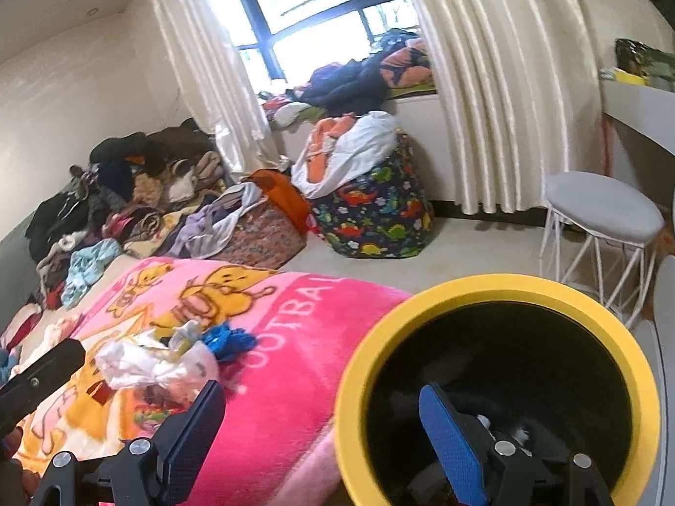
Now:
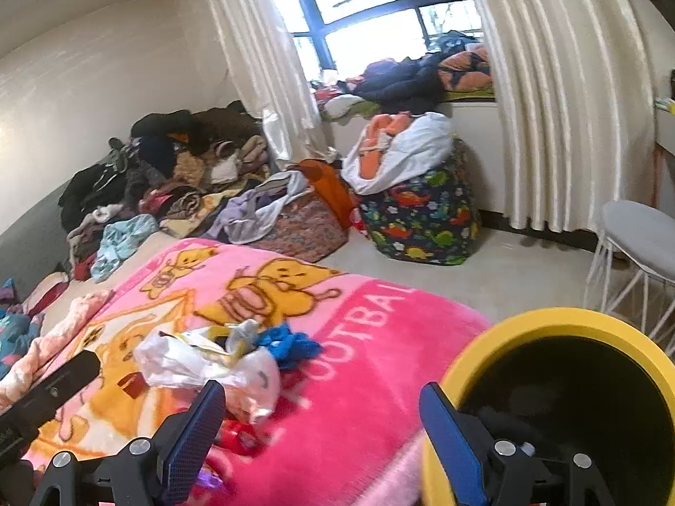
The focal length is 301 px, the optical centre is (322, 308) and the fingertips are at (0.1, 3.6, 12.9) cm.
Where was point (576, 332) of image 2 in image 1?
[508, 297]
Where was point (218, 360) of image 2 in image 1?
[163, 356]
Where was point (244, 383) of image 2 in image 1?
[185, 374]
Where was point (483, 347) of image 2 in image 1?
[397, 319]
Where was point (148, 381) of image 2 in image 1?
[111, 385]
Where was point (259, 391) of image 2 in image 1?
[198, 380]
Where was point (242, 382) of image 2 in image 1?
[183, 373]
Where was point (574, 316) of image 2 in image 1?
[505, 281]
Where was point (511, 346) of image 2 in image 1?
[431, 315]
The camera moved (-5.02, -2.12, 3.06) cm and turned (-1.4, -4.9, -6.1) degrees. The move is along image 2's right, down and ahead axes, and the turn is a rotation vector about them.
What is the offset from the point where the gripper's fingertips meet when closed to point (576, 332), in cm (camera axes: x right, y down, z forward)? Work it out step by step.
Match in image 1: (508, 297)
Lens distortion: too large to triangulate
Depth ≈ 21.6 cm
Right of the camera ≈ 25.0 cm
Down from the camera ≈ 2.4 cm
From the fingertips = (right, down, depth) − fingertips = (25.0, 2.4, 21.6) − (0.1, 3.6, 12.9) = (24.9, -1.2, 8.7) cm
Between the fingers? no
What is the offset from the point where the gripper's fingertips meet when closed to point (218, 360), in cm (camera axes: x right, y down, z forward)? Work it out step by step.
Match in image 1: (163, 356)
Lens distortion: too large to triangulate
Depth ≈ 26.2 cm
Right of the camera ≈ -9.6 cm
Down from the camera ≈ 4.8 cm
From the fingertips = (right, down, depth) − fingertips = (-9.6, 4.8, 26.2) − (0.1, 3.6, 12.9) = (-9.7, 1.2, 13.3) cm
Between the fingers? no
